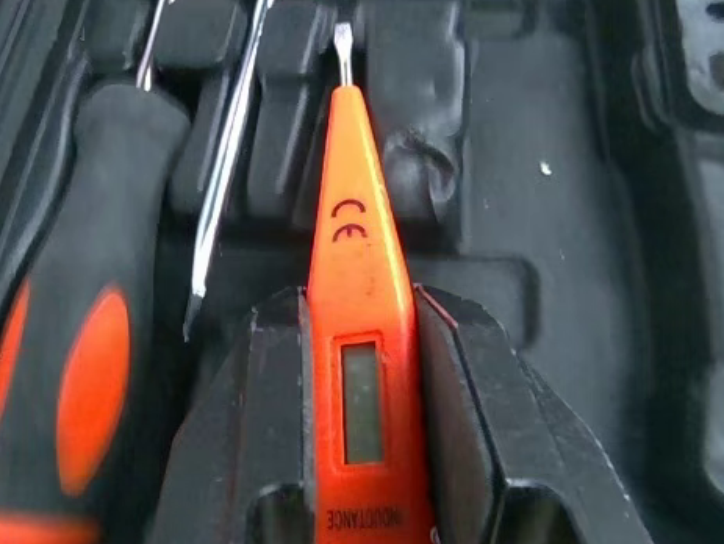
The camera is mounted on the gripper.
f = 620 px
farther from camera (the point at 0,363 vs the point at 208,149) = The point at 208,149.
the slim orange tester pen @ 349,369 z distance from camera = 8.3 cm.
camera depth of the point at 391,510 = 7.6 cm.
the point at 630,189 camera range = 12.5 cm.
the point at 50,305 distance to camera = 10.2 cm.
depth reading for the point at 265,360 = 7.2 cm.
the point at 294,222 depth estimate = 12.1 cm.
